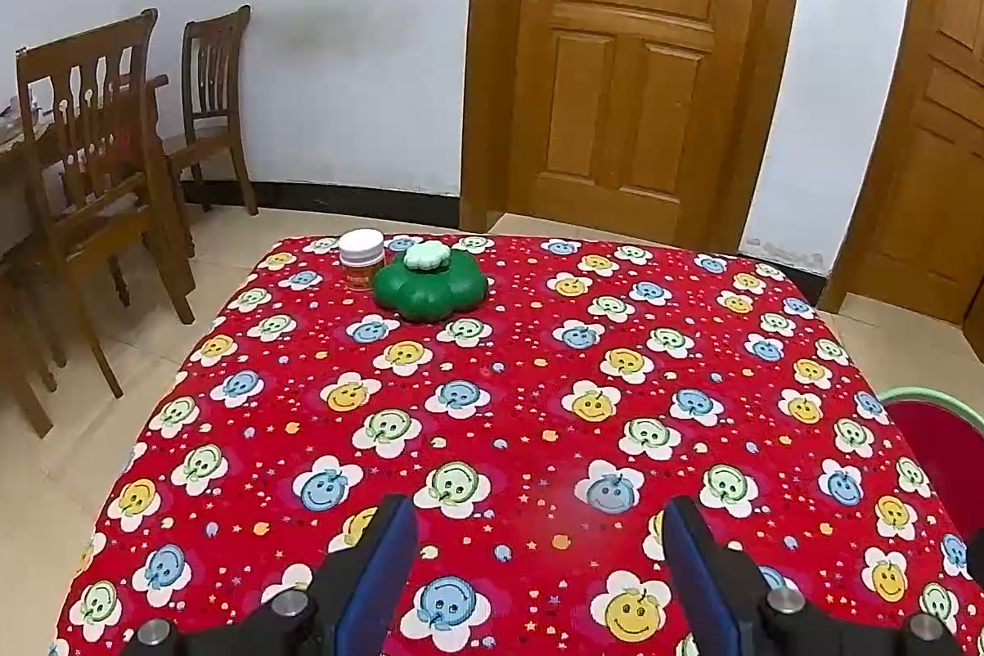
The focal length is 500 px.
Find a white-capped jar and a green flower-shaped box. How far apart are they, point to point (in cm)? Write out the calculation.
White-capped jar: at (362, 244), depth ≈ 39.6 cm
Green flower-shaped box: at (435, 281), depth ≈ 39.0 cm
Difference across the image ≈ 7.6 cm
Depth difference = 39.6 − 39.0 = 0.6 cm
Total distance = √(difference across the image² + depth difference²) = √(7.6² + 0.6²) = 7.6 cm
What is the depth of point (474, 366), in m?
0.348
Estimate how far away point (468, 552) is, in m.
0.237
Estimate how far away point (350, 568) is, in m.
0.084
